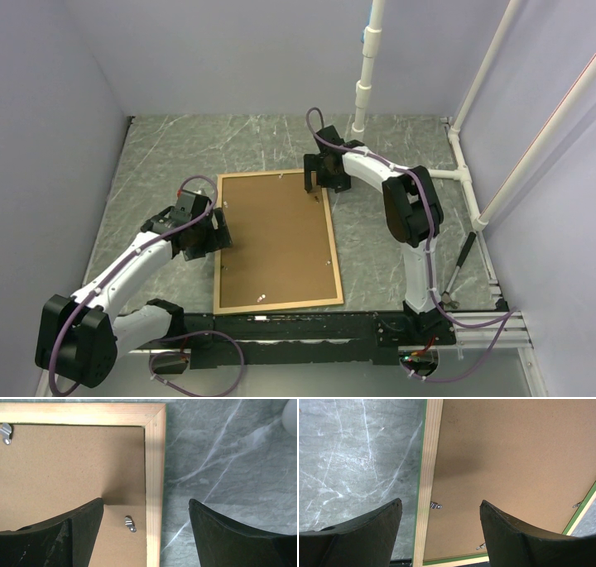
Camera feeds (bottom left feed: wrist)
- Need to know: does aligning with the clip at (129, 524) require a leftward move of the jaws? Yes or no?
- yes
